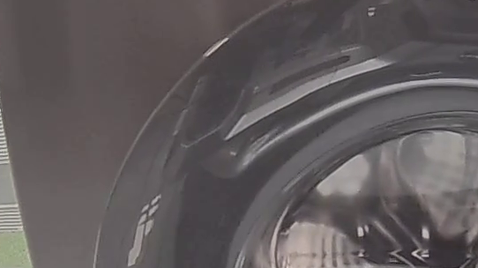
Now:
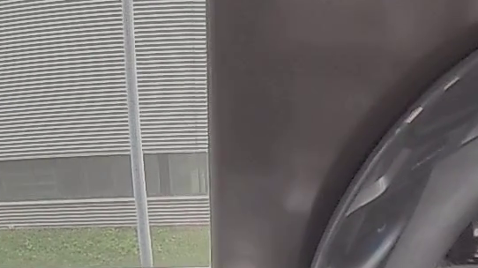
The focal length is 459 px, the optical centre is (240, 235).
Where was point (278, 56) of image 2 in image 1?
[56, 65]
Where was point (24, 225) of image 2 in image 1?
out of view
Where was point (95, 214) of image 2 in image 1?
hidden
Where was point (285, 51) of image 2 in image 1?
[62, 60]
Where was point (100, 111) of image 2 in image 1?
hidden
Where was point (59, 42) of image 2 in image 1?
hidden
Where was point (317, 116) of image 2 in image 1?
[99, 119]
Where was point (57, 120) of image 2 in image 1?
hidden
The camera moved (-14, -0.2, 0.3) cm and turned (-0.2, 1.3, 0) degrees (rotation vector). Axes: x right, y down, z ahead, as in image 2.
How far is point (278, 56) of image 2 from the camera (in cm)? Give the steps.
Same point in image 1: (56, 65)
Lens distortion: too large to triangulate
Estimated depth ≈ 25.4 cm
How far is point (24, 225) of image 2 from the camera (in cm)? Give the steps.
Same point in image 1: out of view, so can't triangulate
Estimated depth ≈ 111.6 cm
